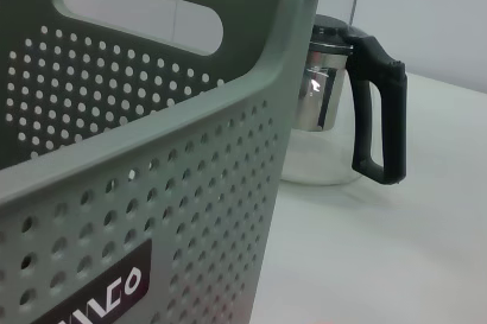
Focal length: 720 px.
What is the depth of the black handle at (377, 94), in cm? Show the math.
True size ≈ 10.7 cm
Edges: (374, 38), (383, 182)
Size in pixels = √((383 - 374)² + (182 - 38)²) = 144 px
Depth = focal length · true size / size in pixels = 720 · 10.7 / 144 = 53.5 cm
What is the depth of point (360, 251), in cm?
47.7
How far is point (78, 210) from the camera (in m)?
0.190
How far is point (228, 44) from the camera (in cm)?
37.3
